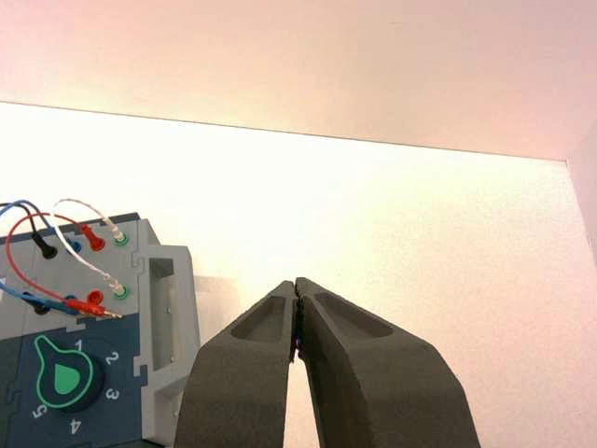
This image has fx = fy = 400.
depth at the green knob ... 279 mm
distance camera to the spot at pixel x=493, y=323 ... 427 mm
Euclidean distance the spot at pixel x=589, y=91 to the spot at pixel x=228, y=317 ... 472 mm
